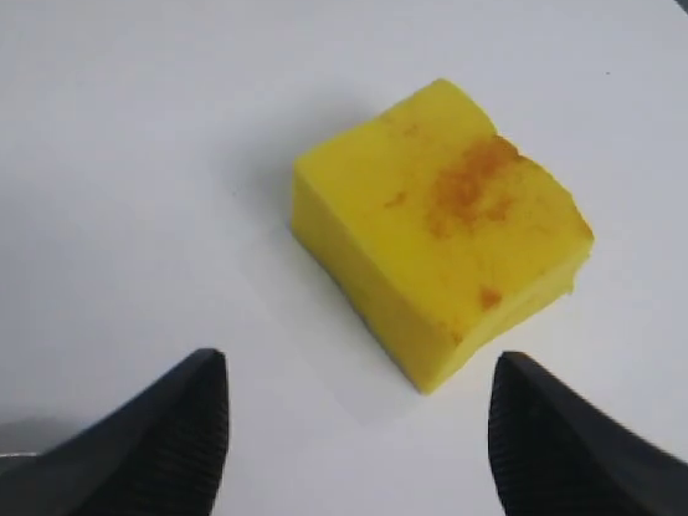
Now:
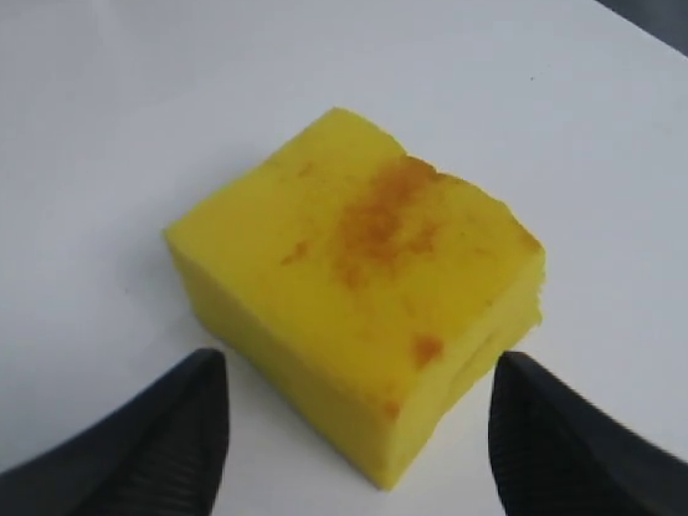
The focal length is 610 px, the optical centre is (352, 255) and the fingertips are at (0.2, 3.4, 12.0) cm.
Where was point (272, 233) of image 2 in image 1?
[379, 179]
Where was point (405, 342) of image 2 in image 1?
[473, 289]
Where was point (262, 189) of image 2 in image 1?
[374, 140]
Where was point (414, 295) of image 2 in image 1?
[484, 253]
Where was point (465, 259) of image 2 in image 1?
[529, 233]
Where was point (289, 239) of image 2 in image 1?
[393, 188]
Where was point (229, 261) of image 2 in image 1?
[342, 196]
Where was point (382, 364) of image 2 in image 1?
[453, 302]
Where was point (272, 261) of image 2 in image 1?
[377, 203]
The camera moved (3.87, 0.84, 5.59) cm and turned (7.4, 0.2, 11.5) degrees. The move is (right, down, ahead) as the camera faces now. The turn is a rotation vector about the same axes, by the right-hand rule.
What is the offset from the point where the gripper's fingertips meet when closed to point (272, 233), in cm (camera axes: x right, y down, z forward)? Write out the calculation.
In image 1: (379, 179)
Lens distortion: small
Without the rotation = (379, 179) rotated by (-7.4, -0.2, -11.5) degrees = (369, 254)
Shift in x = 369 − 272 = 97 px
Pixels from centre = 369 − 352 = 17 px
Depth = (focal length × move right − pixels from centre × move ahead) / shift = (610 × 3.87 − 17 × 5.59) / 97 = (2360.7 − 95.03) / 97 = 2265.67 / 97 = 23.4 cm
Right of the camera = (x − centre x) × depth / focal length = (272 − 352) × 23.4 / 610 = -3.1 cm
Down from the camera = (y − centre y) × depth / focal length = (233 − 255) × 23.4 / 610 = -0.8 cm
From the fingertips = (right, down, depth) − fingertips = (-3.1, -0.8, 23.4) − (0.2, 3.4, 12.0) = (-3.3, -4.2, 11.4) cm
Between the fingers? no
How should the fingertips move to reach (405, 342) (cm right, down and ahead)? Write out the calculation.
In image 1: (473, 289)
Lens distortion: small
Without the rotation = (473, 289) rotated by (-7.4, -0.2, -11.5) degrees = (485, 343)
Shift in x = 485 − 405 = 80 px
Pixels from centre = 485 − 352 = 133 px
Depth = (focal length × move right − pixels from centre × move ahead) / shift = (610 × 3.87 − 133 × 5.59) / 80 = (2360.7 − 743.47) / 80 = 1617.23 / 80 = 20.2 cm
Right of the camera = (x − centre x) × depth / focal length = (405 − 352) × 20.2 / 610 = 1.8 cm
Down from the camera = (y − centre y) × depth / focal length = (342 − 255) × 20.2 / 610 = 2.9 cm
From the fingertips = (right, down, depth) − fingertips = (1.8, 2.9, 20.2) − (0.2, 3.4, 12.0) = (1.6, -0.5, 8.2) cm
Between the fingers? no
